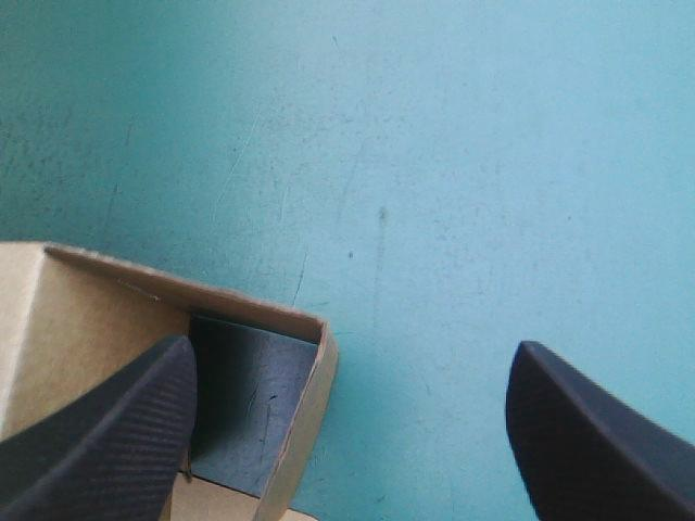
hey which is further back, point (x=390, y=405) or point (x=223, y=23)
point (x=223, y=23)
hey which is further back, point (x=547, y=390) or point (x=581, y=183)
point (x=581, y=183)
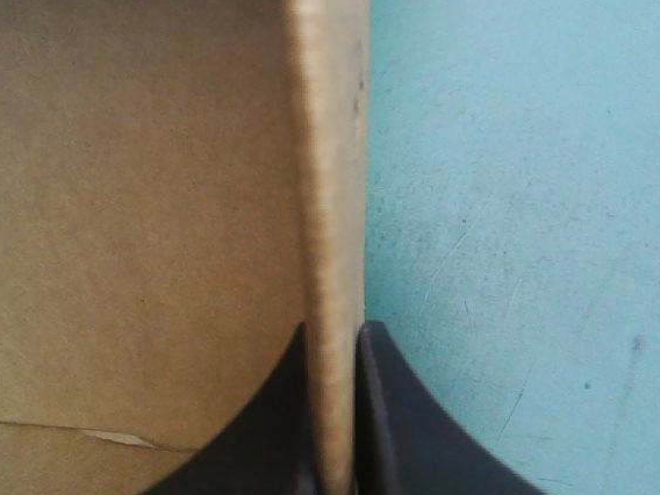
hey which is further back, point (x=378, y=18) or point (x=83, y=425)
point (x=378, y=18)
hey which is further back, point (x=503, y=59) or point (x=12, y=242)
point (x=503, y=59)
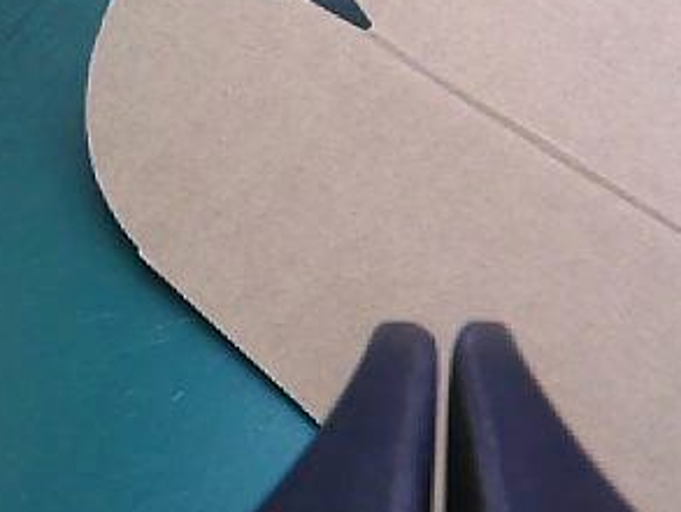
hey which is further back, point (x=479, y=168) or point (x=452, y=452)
point (x=479, y=168)
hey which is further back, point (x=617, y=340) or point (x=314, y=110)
point (x=314, y=110)
